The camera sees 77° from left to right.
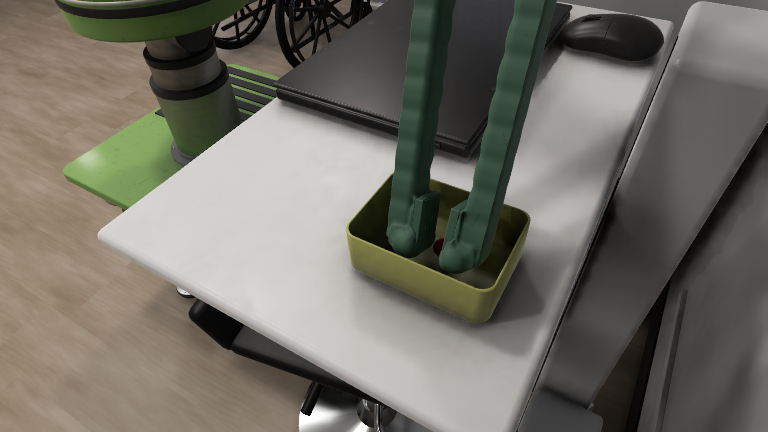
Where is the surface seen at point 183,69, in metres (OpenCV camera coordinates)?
(-0.400, -0.292, 0.963)

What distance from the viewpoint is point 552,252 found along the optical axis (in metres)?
0.363

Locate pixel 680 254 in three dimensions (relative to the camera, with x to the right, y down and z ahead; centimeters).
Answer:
(25.5, 3.3, 41.5)

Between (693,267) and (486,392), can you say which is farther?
(693,267)

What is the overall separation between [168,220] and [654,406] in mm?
1036

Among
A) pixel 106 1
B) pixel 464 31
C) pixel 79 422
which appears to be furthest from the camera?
pixel 79 422

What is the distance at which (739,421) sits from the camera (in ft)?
1.956

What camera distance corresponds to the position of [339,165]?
0.445m

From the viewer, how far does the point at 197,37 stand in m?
0.946

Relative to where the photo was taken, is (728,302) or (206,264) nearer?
(206,264)

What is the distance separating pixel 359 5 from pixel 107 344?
1.908 metres

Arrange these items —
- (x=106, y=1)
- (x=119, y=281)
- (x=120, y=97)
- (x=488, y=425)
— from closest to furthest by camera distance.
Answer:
(x=488, y=425)
(x=106, y=1)
(x=119, y=281)
(x=120, y=97)

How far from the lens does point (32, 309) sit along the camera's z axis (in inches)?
58.31

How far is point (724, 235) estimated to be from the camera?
3.241 feet

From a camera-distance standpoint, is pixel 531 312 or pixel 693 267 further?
pixel 693 267

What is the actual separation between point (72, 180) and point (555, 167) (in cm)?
110.6

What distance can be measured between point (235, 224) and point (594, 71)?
1.393 ft

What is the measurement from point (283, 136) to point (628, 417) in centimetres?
113.5

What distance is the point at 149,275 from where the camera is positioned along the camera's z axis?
155.8 cm

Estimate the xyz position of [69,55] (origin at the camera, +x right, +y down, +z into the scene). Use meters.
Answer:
(-1.745, -0.890, 2.678)

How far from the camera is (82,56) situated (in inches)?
104.88

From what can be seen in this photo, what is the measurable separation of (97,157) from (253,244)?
0.984m

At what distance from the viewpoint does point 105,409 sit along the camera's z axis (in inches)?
49.23
